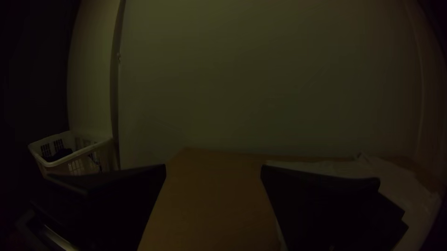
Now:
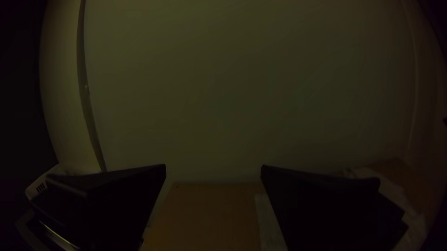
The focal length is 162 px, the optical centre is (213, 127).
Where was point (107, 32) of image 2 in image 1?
[147, 11]
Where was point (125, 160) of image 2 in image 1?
[140, 125]
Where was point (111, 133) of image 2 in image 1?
[132, 97]
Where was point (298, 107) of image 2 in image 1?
[308, 84]
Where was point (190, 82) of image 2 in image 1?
[215, 54]
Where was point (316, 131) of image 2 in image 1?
[325, 110]
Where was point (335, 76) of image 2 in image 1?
[341, 62]
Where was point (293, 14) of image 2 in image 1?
[302, 9]
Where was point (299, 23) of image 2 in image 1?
[307, 16]
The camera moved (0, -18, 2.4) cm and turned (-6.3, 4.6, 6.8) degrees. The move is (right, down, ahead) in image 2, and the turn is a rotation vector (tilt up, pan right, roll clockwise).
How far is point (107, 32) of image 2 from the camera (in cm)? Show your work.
In image 1: (147, 11)
Lens distortion: too large to triangulate
Depth ≈ 43.8 cm
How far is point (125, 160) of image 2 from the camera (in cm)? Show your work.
In image 1: (140, 125)
Lens distortion: too large to triangulate
Depth ≈ 60.8 cm
